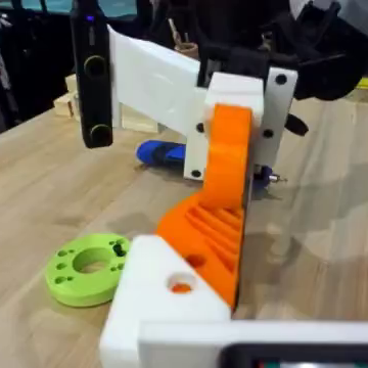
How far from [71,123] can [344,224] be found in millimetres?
541

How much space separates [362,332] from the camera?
0.377 feet

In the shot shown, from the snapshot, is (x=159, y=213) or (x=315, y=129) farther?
(x=315, y=129)

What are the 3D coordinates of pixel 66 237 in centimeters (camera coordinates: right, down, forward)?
(-13.4, 6.2, 45.1)

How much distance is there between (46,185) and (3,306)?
21.7 centimetres

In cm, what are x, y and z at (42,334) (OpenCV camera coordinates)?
(-12.2, 13.2, 34.0)

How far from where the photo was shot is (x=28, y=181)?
567mm

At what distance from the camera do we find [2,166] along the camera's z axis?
2.009 ft

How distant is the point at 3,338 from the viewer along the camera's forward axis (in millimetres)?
341

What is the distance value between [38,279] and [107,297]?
0.287ft

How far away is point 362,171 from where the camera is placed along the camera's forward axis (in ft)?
1.724

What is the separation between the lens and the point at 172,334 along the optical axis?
0.410ft

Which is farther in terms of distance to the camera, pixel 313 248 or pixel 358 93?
pixel 358 93

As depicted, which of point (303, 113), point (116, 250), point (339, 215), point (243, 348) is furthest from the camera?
point (303, 113)

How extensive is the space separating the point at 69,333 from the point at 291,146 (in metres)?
0.433

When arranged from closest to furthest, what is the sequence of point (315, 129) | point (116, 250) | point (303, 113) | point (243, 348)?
point (243, 348) → point (116, 250) → point (315, 129) → point (303, 113)

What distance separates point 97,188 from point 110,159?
8.6 centimetres

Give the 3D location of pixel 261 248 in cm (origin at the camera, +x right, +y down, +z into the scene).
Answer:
(8.6, 7.2, 40.6)

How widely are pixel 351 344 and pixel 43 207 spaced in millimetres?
458

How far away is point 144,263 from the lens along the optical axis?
0.170m

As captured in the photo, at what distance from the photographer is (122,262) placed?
1.236ft

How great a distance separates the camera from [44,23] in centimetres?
216.1

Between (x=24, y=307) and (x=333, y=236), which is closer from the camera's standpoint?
(x=24, y=307)
